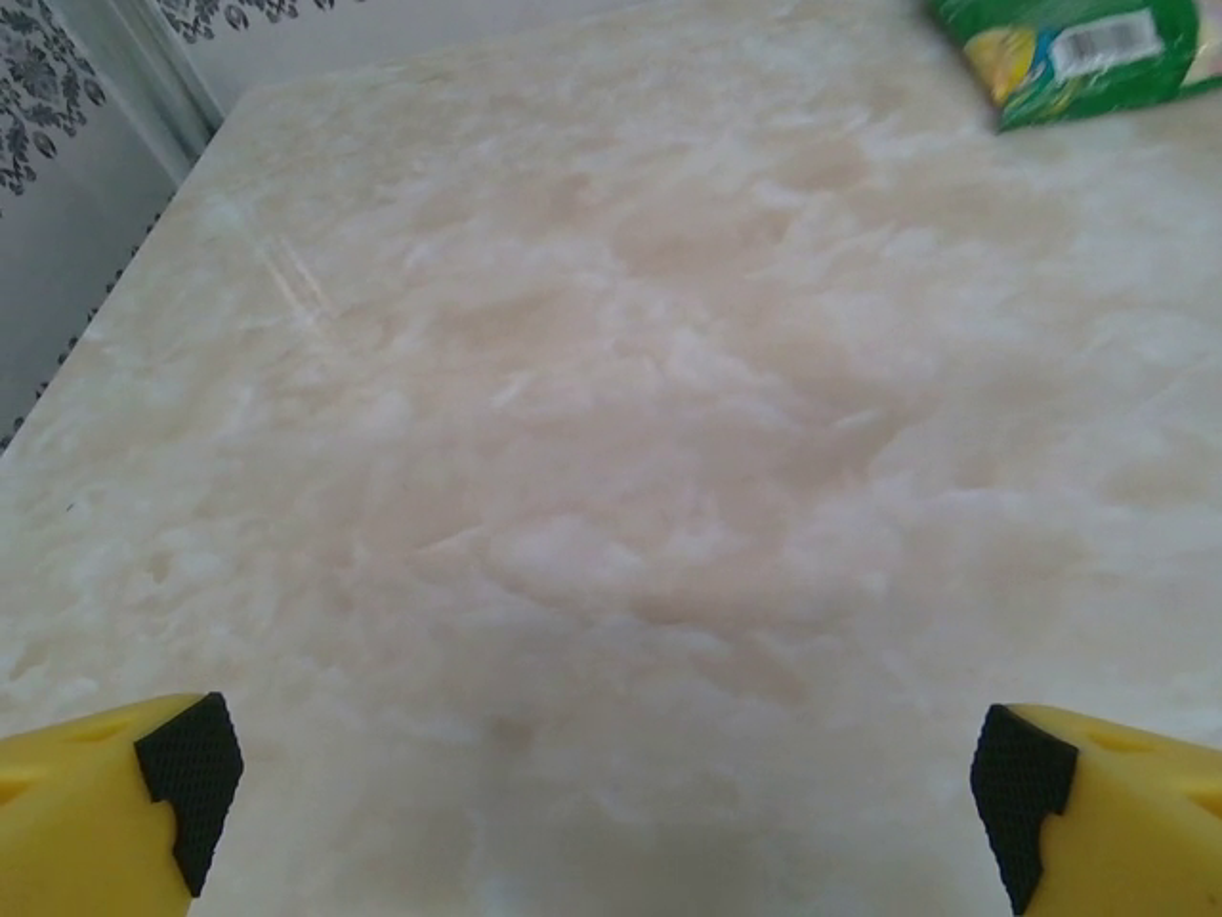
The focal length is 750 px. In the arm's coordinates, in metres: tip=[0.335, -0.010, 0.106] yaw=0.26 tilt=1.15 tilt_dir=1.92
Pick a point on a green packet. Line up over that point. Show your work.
Green packet: pixel (1051, 58)
Going straight down, the gripper lands at: (683, 886)
Gap right in the picture ≈ 0.160 m
Gap up in the picture ≈ 0.268 m
Picture right, in the arm's axes = (cos(yaw), sin(yaw)) = (cos(0.26), sin(0.26)) = (0.966, 0.257)
Picture up, in the arm's axes = (-sin(yaw), cos(yaw)) = (-0.257, 0.966)
Move = gap right · picture right + gap up · picture up = 0.160 · (0.966, 0.257) + 0.268 · (-0.257, 0.966) = (0.086, 0.300) m
New position = tip + move = (0.335, -0.010) + (0.086, 0.300) = (0.421, 0.290) m
Length of the move = √(0.086² + 0.300²) = 0.312 m
Lined up to begin with (within 0.02 m)? 0.312 ≥ 0.02, so no
